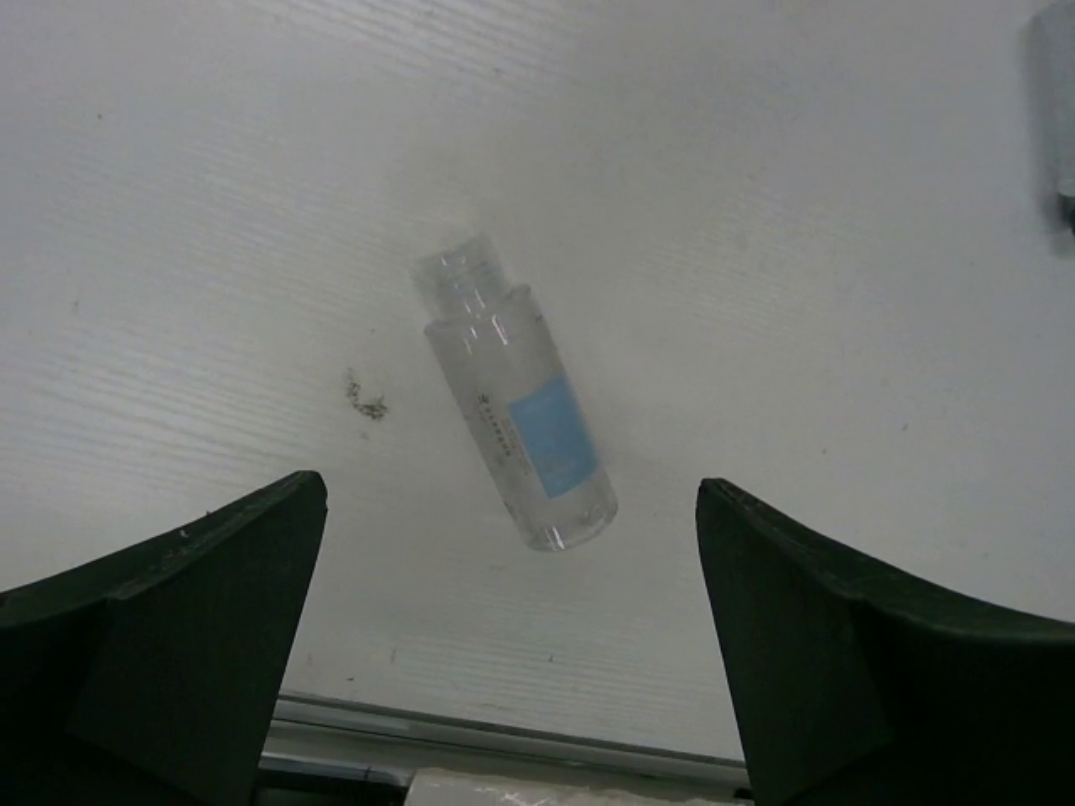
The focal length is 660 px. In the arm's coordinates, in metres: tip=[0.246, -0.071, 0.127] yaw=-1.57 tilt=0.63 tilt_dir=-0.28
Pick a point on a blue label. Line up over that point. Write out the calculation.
Blue label: at (518, 422)
Spot straight below the gripper: (470, 400)
Offset right in the picture: about 0.015 m
Offset up in the picture: about -0.007 m
Picture right, in the arm's axes = (cos(yaw), sin(yaw)) = (cos(-1.57), sin(-1.57)) = (0.001, -1.000)
Picture up, in the arm's axes = (-sin(yaw), cos(yaw)) = (1.000, 0.001)
Move = offset right * picture right + offset up * picture up = 0.015 * (0.001, -1.000) + (-0.007) * (1.000, 0.001) = (-0.007, -0.015) m
Target = tip + move = (0.246, -0.071) + (-0.007, -0.015) = (0.239, -0.086) m
Length of the move = sqrt((-0.007)^2 + (-0.015)^2) = 0.017 m
Lined up before the move (within 0.02 m)? 0.017 < 0.02, so yes
